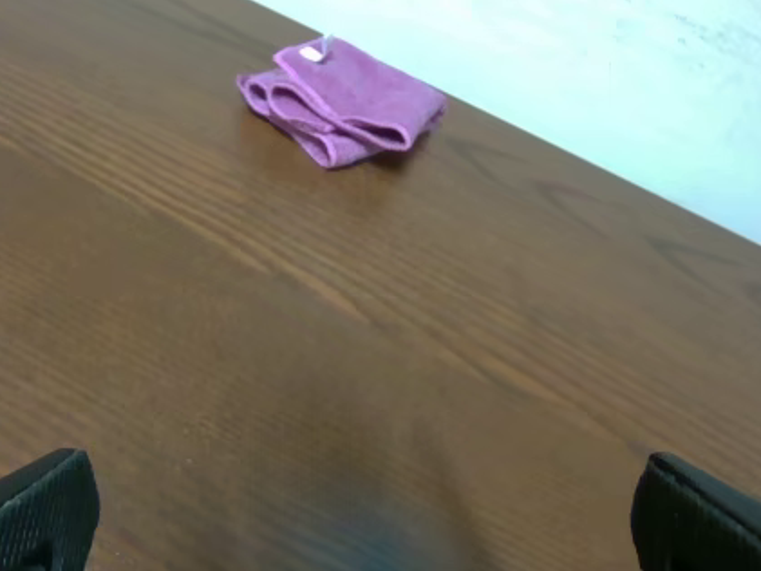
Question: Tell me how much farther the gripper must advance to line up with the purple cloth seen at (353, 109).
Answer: Looks like 37 centimetres.

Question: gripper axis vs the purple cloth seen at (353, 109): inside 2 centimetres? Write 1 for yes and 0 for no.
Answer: 1

